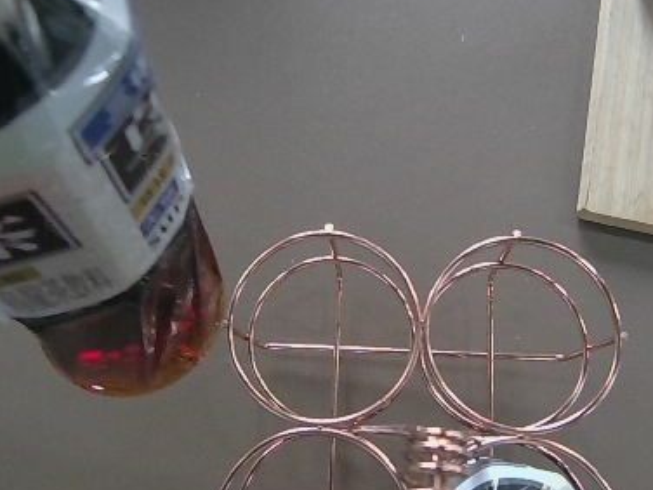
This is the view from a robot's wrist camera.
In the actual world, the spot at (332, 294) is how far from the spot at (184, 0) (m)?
0.224 meters

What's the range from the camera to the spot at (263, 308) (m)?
0.486 meters

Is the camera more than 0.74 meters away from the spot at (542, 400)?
No

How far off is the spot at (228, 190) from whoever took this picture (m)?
0.506 meters

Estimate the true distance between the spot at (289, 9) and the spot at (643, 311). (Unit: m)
0.301 meters

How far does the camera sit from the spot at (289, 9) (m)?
0.542 meters

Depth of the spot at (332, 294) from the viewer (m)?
0.489 meters

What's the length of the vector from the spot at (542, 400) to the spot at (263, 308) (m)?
0.174 meters

